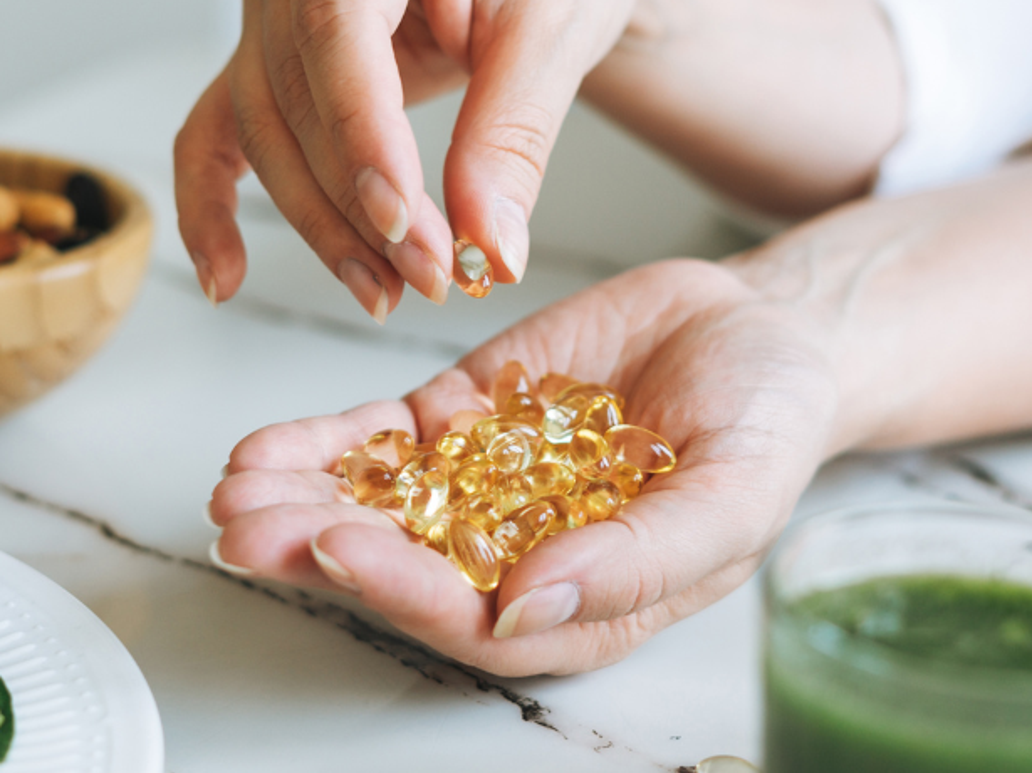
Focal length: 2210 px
- Give me the longest visible dimension of the pile of fish oil capsules at column 512, row 472. Round it. Spell it out.
- Seven centimetres
- Let me know the depth of the pile of fish oil capsules at column 512, row 472. Round it. Spell it out.
- Fifty centimetres
